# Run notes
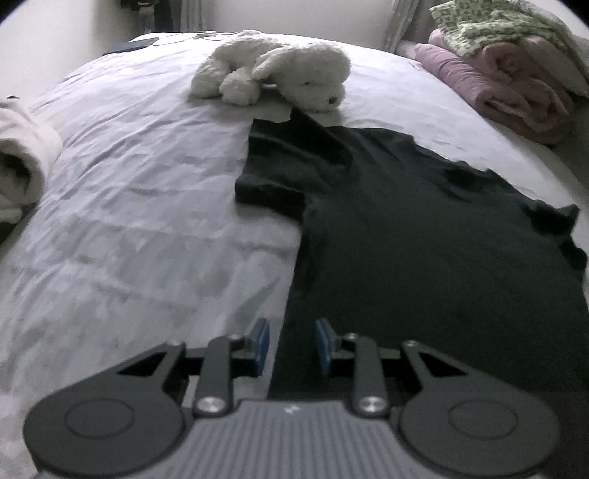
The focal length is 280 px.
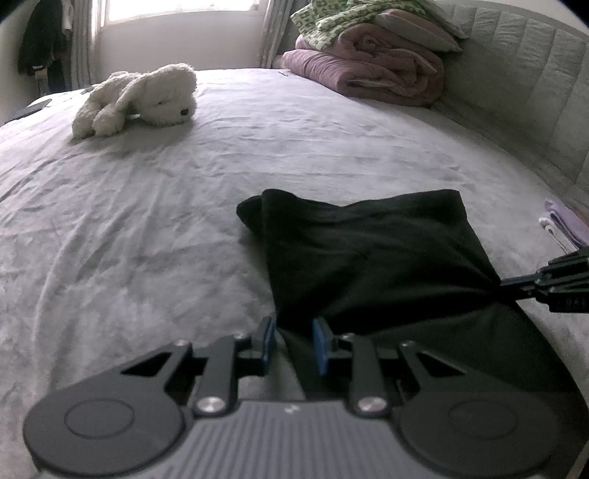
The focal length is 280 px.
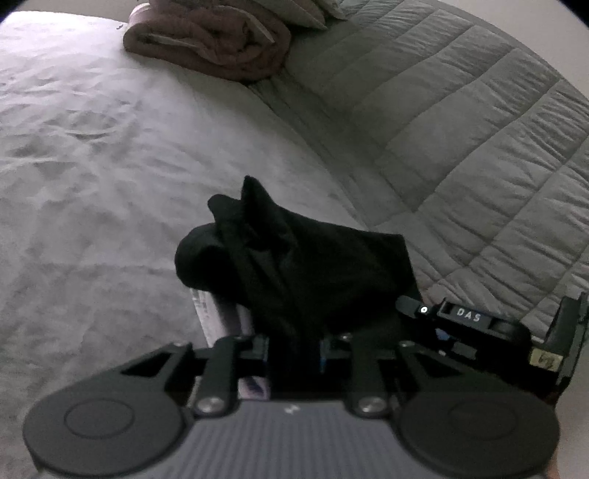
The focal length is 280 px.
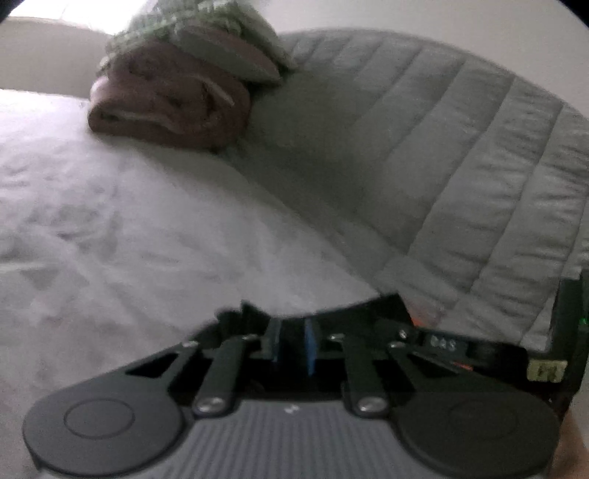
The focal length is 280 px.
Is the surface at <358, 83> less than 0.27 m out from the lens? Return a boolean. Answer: false
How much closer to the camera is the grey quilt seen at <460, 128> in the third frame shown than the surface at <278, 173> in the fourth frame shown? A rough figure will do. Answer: 0.28 m
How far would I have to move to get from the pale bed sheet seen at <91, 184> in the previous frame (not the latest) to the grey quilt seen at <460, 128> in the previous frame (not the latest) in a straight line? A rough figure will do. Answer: 0.60 m
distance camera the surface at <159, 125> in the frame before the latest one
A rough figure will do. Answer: 0.32 m
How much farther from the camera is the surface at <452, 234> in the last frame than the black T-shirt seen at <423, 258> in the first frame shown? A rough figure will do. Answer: 0.20 m
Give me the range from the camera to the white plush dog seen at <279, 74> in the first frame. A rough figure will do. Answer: 0.36 m
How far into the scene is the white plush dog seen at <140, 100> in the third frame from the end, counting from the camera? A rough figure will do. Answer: 0.38 m
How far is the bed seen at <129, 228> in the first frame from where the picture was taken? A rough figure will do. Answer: 0.22 m
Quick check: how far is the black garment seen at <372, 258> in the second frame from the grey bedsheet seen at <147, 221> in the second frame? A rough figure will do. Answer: 0.20 m
